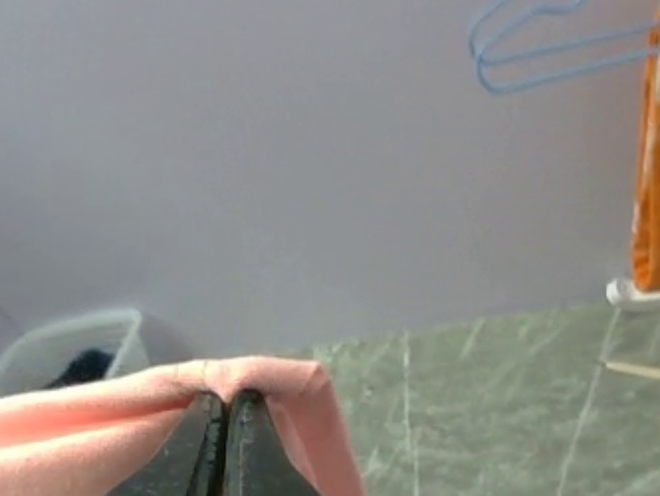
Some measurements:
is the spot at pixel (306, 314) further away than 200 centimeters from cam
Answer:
no
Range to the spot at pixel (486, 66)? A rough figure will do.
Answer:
approximately 71 centimeters
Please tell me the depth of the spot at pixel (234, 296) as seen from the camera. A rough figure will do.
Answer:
approximately 98 centimeters
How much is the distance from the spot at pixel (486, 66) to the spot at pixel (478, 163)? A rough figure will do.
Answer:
approximately 10 centimeters
